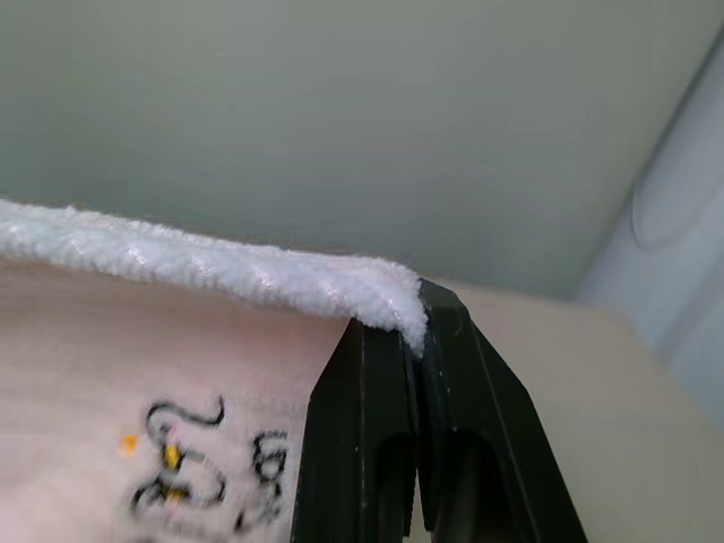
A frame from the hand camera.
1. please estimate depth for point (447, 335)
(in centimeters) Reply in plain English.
Point (447, 335) has a depth from the camera of 7.0 cm.
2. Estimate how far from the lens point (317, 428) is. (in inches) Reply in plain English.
Looking through the camera, point (317, 428) is about 2.5 in away.
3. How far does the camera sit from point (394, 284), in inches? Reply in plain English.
Looking through the camera, point (394, 284) is about 3.1 in away.
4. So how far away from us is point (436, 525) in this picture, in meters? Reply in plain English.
The distance from the camera to point (436, 525) is 0.067 m.
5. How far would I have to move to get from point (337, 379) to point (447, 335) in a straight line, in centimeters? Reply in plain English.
Going straight from point (337, 379) to point (447, 335) covers 1.8 cm.
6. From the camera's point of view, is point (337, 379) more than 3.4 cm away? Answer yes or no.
yes
